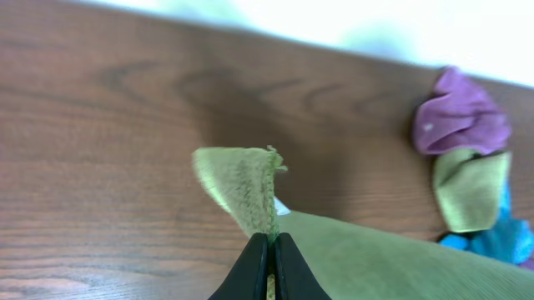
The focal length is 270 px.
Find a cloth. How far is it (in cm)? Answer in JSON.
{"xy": [460, 119], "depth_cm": 54.9}
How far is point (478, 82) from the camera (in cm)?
64.2
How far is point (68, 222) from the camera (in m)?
0.31
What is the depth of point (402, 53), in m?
0.54
